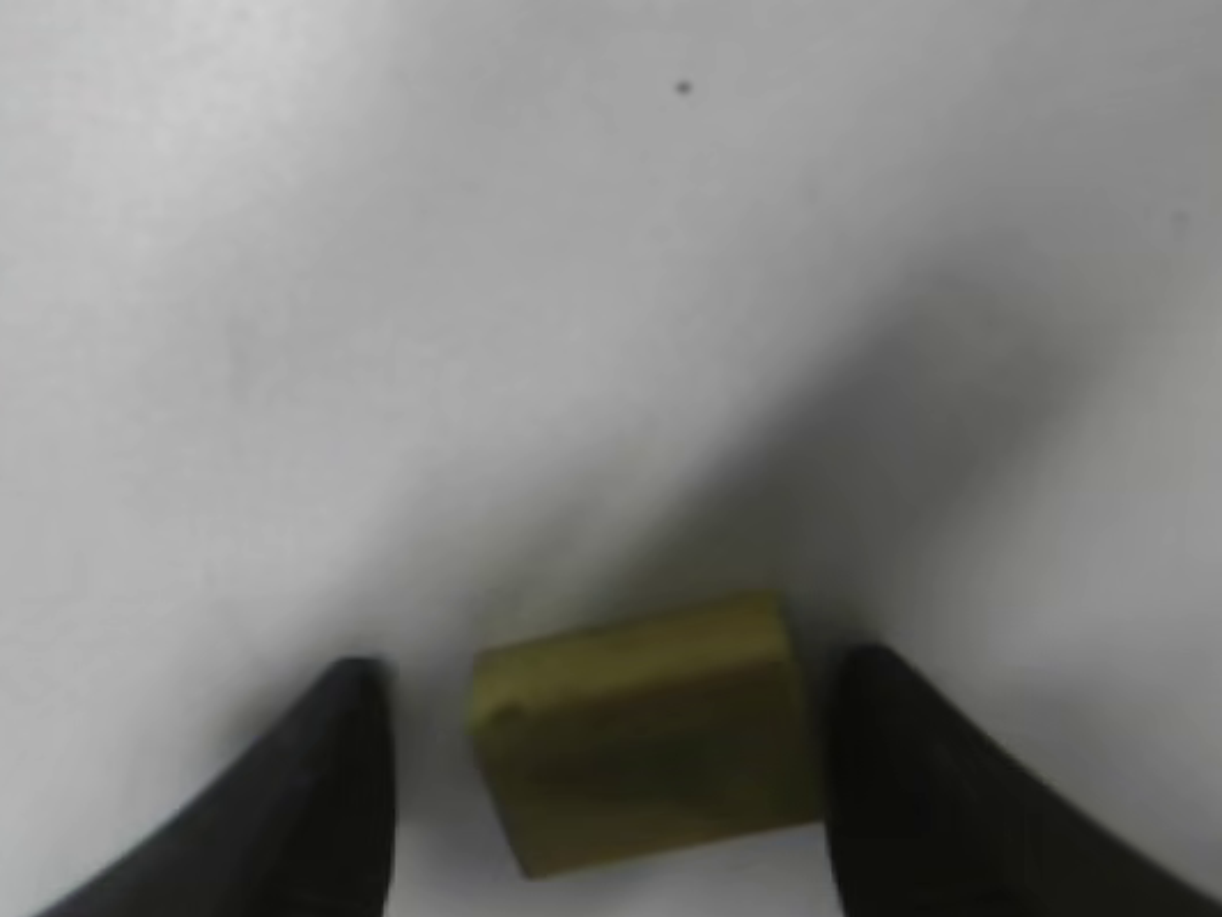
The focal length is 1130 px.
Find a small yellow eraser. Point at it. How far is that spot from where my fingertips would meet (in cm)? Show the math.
Where the fingertips would meet: at (613, 745), depth: about 12.1 cm
Small yellow eraser: at (644, 731), depth: about 10.7 cm
Ahead = object depth - fingertip depth = 10.7 - 12.1 = -1.4 cm
Right of the fingertips: about 0.3 cm
Down from the fingertips: about -0.4 cm
Straight-line distance = sqrt(ahead^2 + right^2 + down^2) = sqrt((-1.4)^2 + 0.3^2 + (-0.4)^2) = 1.5 cm
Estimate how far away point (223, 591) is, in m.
0.113
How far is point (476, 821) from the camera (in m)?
0.126
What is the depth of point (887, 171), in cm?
9.6
